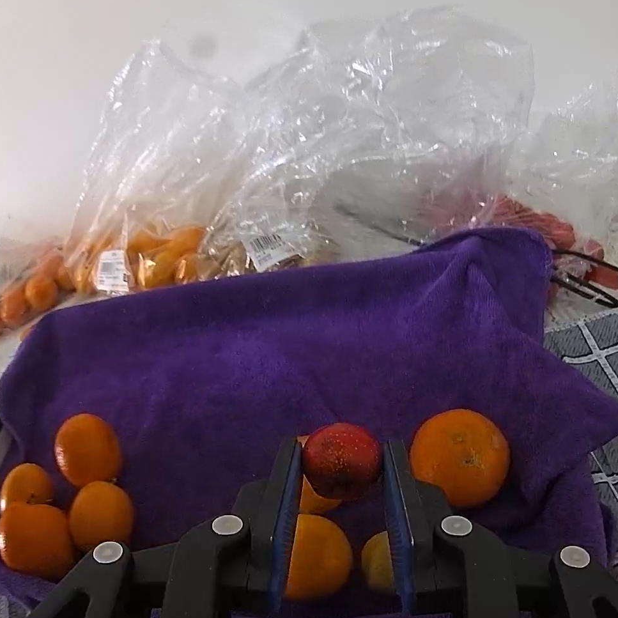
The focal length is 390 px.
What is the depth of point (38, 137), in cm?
30.0
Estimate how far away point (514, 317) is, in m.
0.220
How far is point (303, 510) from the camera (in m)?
0.147
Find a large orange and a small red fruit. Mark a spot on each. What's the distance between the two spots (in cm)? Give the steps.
Large orange: at (461, 458), depth ≈ 14.0 cm
Small red fruit: at (342, 458), depth ≈ 11.0 cm
Offset across the image ≈ 4.6 cm
Depth offset = 14.0 - 11.0 = 3.0 cm
Distance = √(offset across the image² + depth offset²) = √(4.6² + 3.0²) = 5.5 cm
